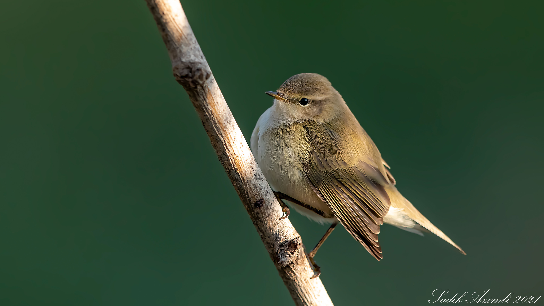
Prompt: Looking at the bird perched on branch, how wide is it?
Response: ~1.6 in

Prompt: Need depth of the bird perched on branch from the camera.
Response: ~6.0 in

